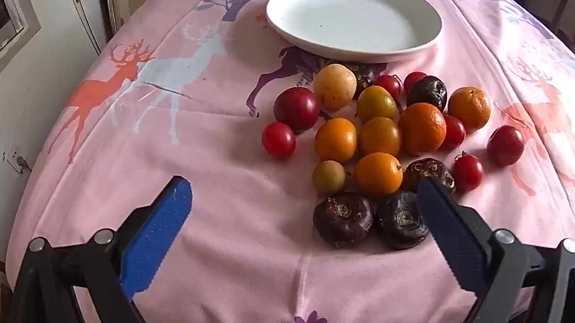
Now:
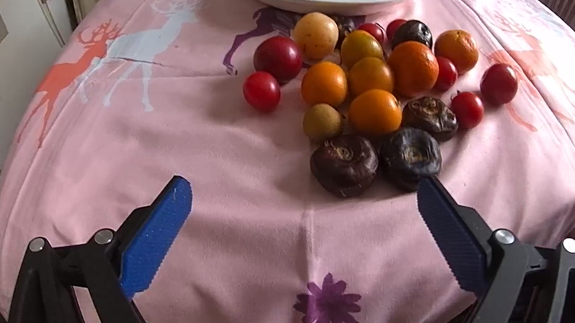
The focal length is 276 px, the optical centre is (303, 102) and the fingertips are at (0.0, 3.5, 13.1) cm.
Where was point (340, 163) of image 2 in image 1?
[338, 220]
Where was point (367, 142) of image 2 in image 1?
[365, 202]
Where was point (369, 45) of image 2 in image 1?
[384, 103]
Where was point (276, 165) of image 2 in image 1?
[284, 212]
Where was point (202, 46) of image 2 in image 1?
[228, 82]
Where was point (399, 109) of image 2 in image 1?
[400, 173]
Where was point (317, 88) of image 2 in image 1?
[329, 145]
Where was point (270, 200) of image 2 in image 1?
[274, 243]
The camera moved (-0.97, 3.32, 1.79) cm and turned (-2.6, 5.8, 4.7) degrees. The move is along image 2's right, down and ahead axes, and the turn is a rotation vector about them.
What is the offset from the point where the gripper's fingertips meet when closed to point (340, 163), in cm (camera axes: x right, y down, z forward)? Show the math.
Match in image 1: (338, 220)
Lens distortion: too large to triangulate
Depth by eye ~ 16.0 cm
Right of the camera = (x - centre x) * depth / focal length = (340 - 303) * 16.0 / 276 = 2.1 cm
Down from the camera = (y - centre y) * depth / focal length = (163 - 102) * 16.0 / 276 = 3.5 cm
Offset = (right, down, depth) - fingertips = (2.1, 3.5, 16.0) - (0.0, 3.5, 13.1) = (2.1, 0.0, 2.9) cm
If I closed now, would that point be between the fingertips? no
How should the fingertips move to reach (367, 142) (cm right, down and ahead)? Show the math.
Match in image 1: (365, 202)
Lens distortion: too large to triangulate
Depth by eye ~ 17.0 cm
Right of the camera = (x - centre x) * depth / focal length = (367 - 303) * 17.0 / 276 = 3.9 cm
Down from the camera = (y - centre y) * depth / focal length = (142 - 102) * 17.0 / 276 = 2.5 cm
Offset = (right, down, depth) - fingertips = (3.9, 2.5, 17.0) - (0.0, 3.5, 13.1) = (3.9, -1.0, 3.9) cm
If I closed now, would that point be between the fingertips? no
